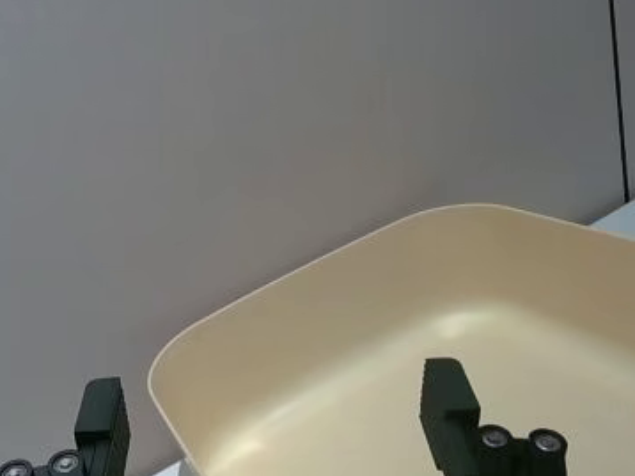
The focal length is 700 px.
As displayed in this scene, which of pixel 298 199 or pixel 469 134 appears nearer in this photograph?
pixel 298 199

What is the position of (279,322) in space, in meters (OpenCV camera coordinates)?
(-0.023, 0.050, 0.417)

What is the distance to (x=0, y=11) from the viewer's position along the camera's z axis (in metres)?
0.304

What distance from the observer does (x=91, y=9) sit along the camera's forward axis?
326 millimetres

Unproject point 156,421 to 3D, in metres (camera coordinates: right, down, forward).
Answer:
(-0.094, 0.108, 0.401)

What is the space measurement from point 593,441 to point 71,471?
28.3 centimetres

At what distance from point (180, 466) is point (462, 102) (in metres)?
0.290

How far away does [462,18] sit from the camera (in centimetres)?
45.0

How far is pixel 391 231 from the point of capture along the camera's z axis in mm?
447

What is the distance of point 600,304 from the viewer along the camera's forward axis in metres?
0.399

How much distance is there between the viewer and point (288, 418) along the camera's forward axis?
16.35 inches

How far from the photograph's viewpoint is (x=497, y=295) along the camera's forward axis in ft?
1.501

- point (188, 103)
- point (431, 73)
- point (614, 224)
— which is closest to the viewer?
point (188, 103)

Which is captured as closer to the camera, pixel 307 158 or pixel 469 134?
pixel 307 158

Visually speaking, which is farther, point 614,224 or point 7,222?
point 614,224

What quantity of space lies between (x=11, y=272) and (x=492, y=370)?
0.275m

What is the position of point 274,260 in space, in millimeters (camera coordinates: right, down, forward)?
(-27, 13, 419)

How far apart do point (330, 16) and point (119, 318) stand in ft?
0.674

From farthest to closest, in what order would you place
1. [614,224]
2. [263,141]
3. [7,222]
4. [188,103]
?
[614,224], [263,141], [188,103], [7,222]

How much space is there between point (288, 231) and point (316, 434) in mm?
119

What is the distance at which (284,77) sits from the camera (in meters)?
0.392

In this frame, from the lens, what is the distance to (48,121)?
0.327 meters

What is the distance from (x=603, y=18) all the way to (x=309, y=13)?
243mm
